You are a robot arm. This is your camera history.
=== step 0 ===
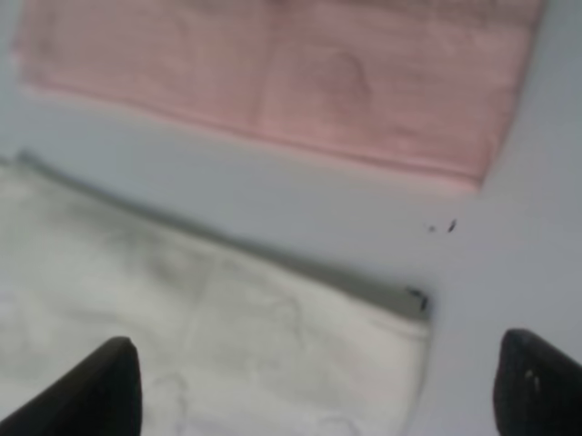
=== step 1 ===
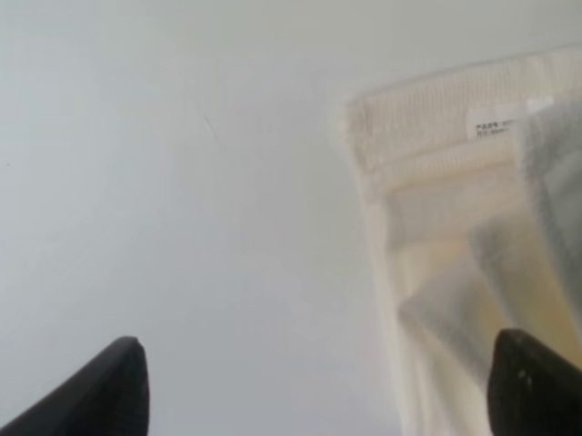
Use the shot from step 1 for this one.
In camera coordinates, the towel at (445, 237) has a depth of 19.8 cm.
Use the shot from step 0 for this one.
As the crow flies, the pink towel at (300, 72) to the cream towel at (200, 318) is 13.2 cm.
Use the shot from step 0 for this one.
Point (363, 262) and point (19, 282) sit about 17.3 cm from each other.
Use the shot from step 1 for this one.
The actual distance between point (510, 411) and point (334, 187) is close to 11.1 cm.
